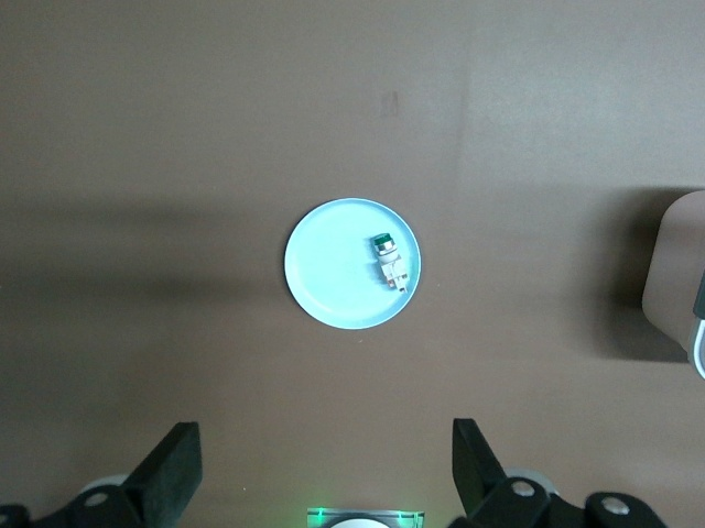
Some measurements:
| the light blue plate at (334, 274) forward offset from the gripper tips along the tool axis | 17 inches |
